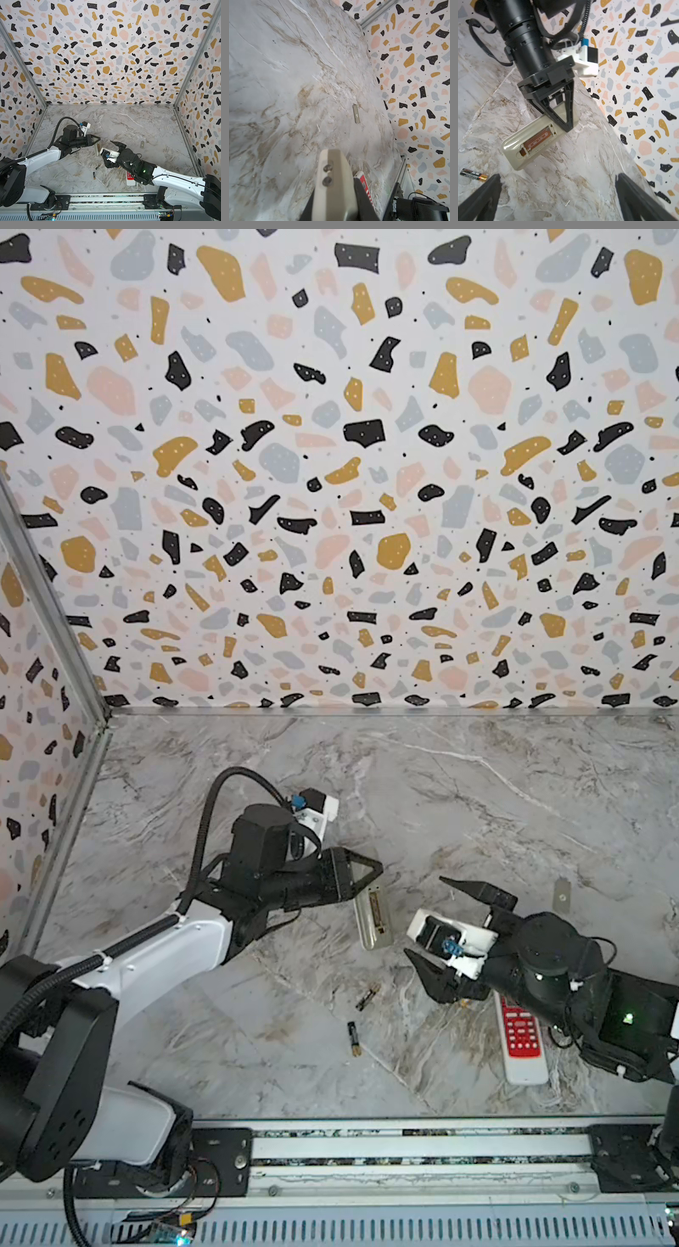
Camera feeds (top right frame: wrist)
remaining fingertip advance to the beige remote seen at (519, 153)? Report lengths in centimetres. 7.1
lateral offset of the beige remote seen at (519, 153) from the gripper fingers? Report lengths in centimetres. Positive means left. 5.5
